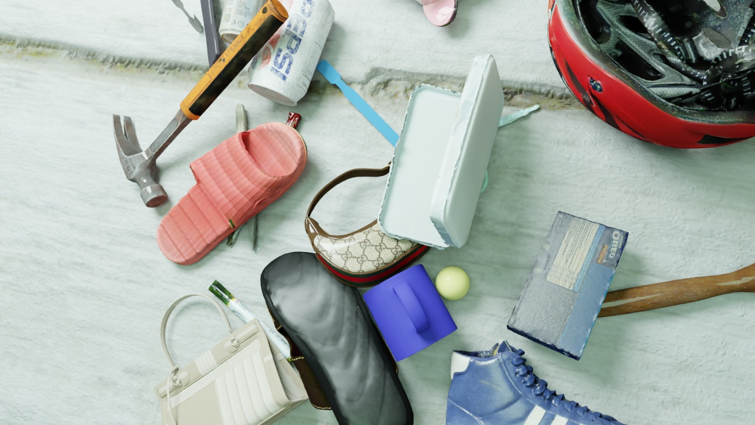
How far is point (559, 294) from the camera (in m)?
0.586
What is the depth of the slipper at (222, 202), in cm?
68.6
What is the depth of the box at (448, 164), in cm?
61.1
